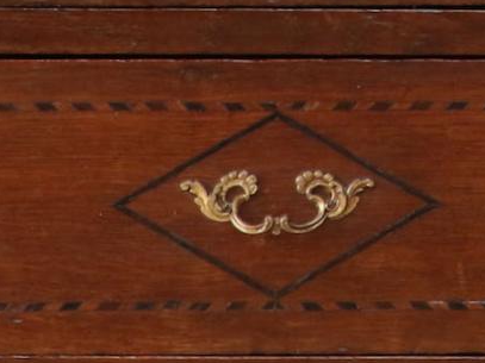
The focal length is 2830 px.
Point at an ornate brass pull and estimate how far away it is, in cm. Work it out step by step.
Location: (272, 225)
Endpoints: (194, 201), (372, 186)
Apparent size = sqrt((372 - 194)^2 + (201 - 186)^2) = 179 px
Actual size: about 11.0 cm
Distance = focal length * actual size / apparent size = 2830 * 11.0 / 179 = 173.9 cm
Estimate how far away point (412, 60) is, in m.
1.743
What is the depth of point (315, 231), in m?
1.747
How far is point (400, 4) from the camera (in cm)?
174.1
